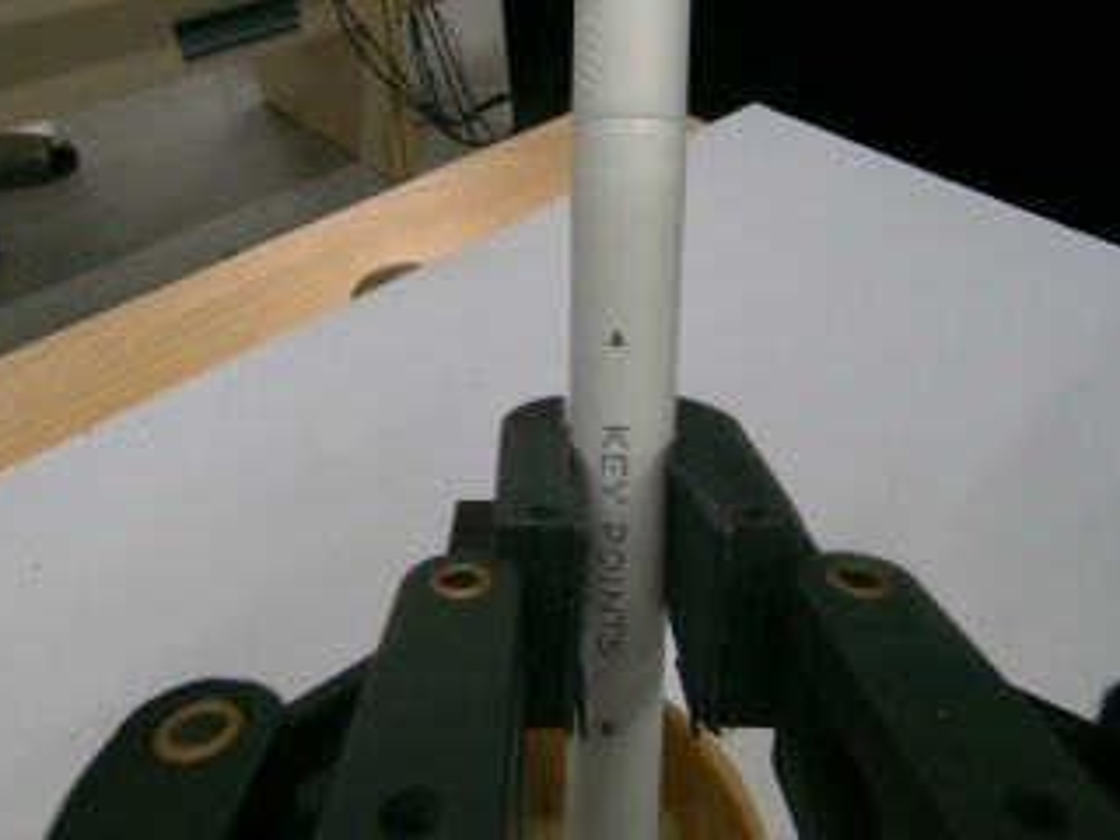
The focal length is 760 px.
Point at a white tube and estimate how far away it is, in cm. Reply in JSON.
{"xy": [621, 495], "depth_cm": 8.6}
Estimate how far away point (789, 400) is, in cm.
28.4
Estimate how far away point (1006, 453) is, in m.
0.27
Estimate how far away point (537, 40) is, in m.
1.28
